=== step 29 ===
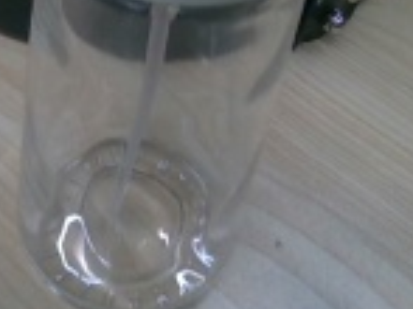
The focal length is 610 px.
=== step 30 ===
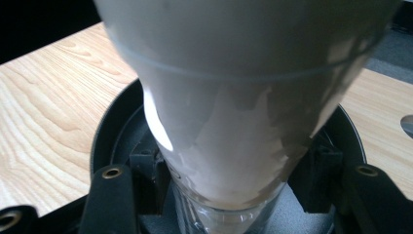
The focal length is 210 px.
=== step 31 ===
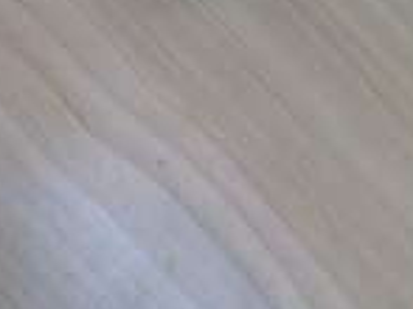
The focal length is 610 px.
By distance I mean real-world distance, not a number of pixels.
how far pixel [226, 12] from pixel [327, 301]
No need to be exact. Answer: ~10 cm.
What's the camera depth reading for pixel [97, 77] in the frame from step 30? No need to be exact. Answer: ~32 cm.
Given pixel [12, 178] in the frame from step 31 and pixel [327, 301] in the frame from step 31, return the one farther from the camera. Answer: Pixel [327, 301] in the frame from step 31.
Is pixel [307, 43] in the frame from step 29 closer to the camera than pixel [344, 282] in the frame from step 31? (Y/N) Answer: N.
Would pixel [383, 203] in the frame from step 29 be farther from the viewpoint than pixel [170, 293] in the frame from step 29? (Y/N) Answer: Y.
